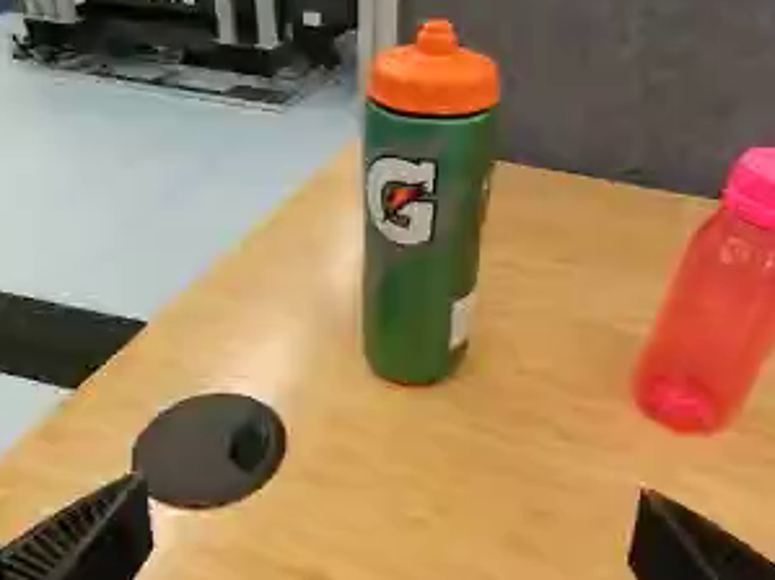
### Would light from a torch held at the cylindrical green bottle at [431, 102] have to travel left or right across the picture to reach the red bottle at [742, 275]?
Right

### Suppose the image were accidentally flipped left-to-right. On which side of centre would the red bottle at [742, 275] then be, left or right?
Left

